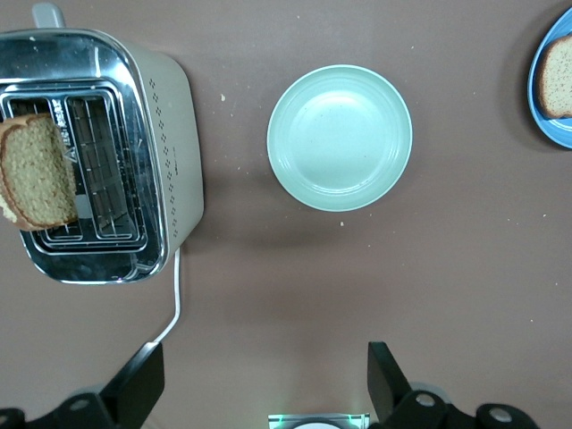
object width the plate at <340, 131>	19.8 cm.
